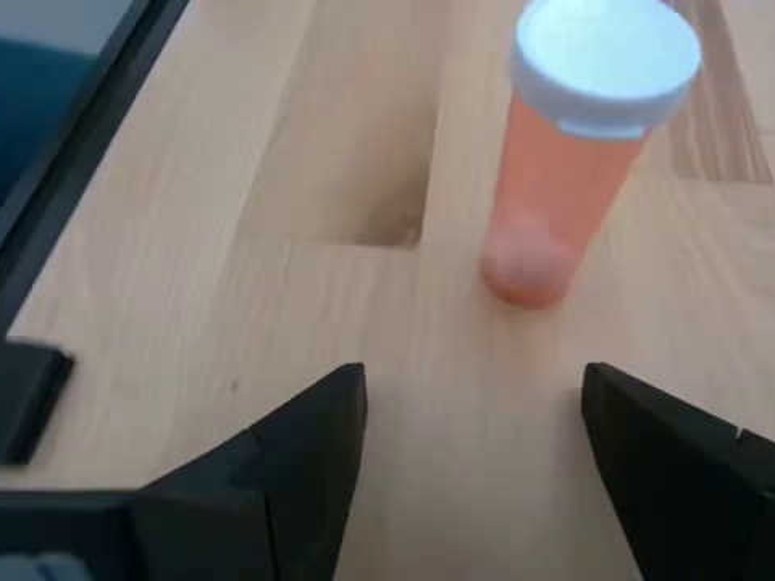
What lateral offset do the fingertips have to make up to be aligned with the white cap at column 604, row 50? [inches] Measured sideways from the fingers, the position of the white cap at column 604, row 50 is 0.6 in right.
